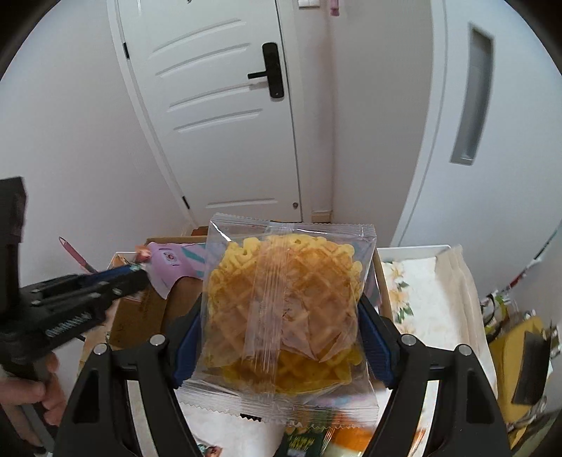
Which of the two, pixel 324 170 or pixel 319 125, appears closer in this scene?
pixel 319 125

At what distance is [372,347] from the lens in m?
0.078

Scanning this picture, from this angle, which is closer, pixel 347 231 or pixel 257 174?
pixel 347 231

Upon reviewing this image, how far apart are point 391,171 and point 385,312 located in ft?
0.776

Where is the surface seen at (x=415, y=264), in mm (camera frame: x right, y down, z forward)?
(217, 40, 300)

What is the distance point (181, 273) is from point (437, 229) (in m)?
0.438

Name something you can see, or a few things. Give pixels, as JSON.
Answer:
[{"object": "clear waffle-biscuit packet", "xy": [286, 306]}]

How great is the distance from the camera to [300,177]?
1.140 meters

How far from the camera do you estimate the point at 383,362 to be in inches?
2.58

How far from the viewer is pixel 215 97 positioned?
80.6cm

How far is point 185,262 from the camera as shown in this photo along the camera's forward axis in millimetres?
300

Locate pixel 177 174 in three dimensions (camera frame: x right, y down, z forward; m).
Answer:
(-0.621, -0.393, 1.141)

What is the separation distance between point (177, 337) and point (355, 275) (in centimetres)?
9.0

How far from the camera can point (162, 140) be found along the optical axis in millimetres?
966

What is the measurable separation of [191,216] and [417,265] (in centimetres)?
141.6

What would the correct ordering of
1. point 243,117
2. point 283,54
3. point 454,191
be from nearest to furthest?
point 454,191 → point 283,54 → point 243,117

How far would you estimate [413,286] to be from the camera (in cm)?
28.4

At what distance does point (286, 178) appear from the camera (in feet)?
3.797
